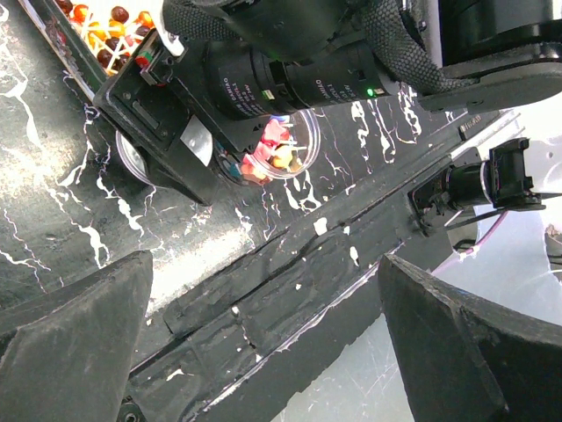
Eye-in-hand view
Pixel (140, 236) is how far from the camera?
Around 31.7 centimeters

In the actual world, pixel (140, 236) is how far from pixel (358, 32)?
Around 24.0 centimeters

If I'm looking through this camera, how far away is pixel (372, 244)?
Around 48.0 centimeters

